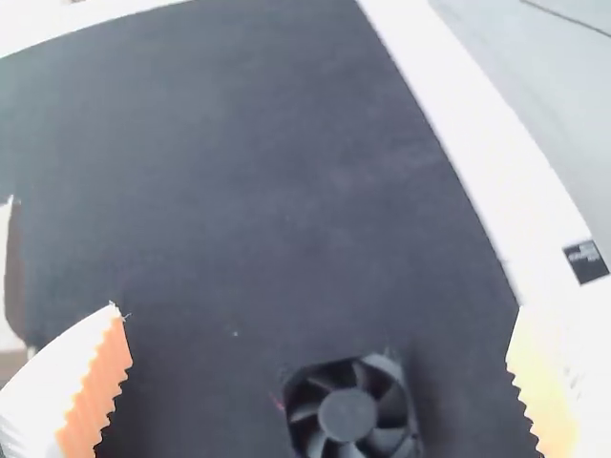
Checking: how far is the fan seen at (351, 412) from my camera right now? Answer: About 36.3 cm
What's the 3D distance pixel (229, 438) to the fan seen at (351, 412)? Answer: About 10.1 cm
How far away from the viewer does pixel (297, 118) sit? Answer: About 59.6 cm
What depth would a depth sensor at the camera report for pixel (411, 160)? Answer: About 54.9 cm
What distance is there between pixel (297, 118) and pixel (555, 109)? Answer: About 34.7 cm
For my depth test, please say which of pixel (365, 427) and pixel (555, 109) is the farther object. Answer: Pixel (555, 109)
